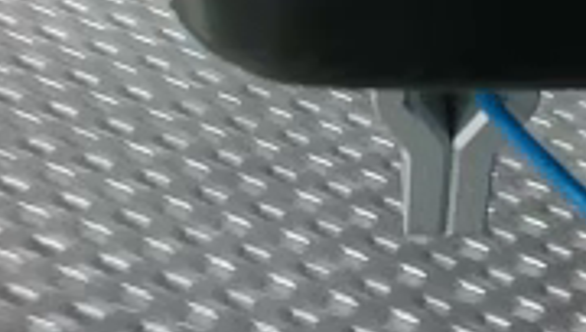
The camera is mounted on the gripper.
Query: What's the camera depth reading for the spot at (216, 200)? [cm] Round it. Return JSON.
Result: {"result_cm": 34}
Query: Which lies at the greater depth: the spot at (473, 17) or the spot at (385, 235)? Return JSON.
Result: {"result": "spot at (385, 235)"}
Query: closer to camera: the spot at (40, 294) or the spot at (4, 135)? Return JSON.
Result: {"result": "spot at (40, 294)"}
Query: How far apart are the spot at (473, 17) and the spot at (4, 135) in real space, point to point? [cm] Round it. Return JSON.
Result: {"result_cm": 28}
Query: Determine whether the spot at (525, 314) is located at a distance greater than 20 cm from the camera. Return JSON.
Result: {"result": true}
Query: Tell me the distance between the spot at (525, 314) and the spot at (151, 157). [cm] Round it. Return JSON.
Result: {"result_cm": 14}
